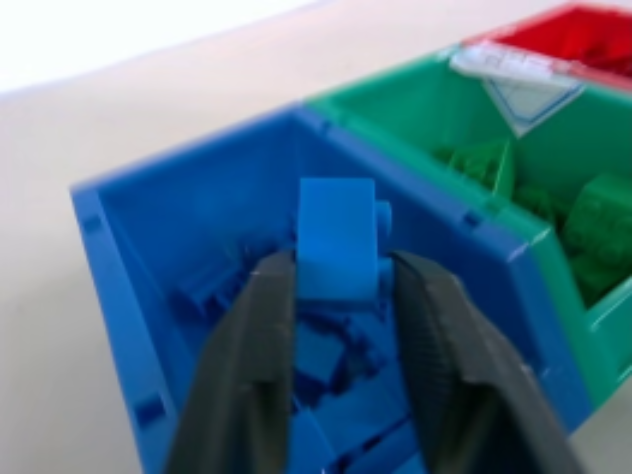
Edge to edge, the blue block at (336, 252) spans 1.9 centimeters.
